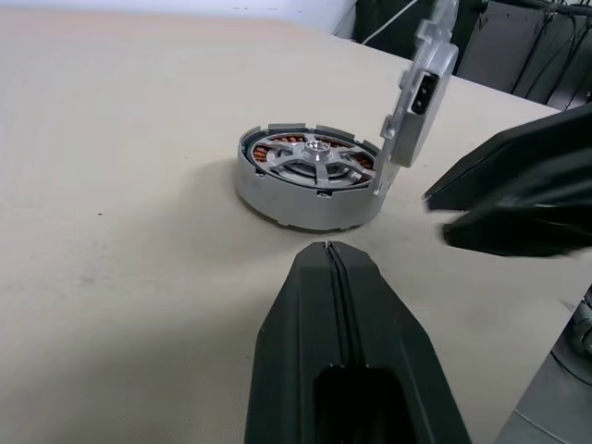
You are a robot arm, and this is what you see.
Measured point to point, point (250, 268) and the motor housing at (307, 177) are 6 cm apart.
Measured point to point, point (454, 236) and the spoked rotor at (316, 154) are 11 cm apart.
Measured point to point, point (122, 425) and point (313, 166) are 14 cm apart.
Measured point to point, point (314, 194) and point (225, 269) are 6 cm apart.
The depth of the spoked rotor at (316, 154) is 20 cm.
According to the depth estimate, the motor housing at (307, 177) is 19 cm from the camera.
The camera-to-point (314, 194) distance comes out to 18 cm.
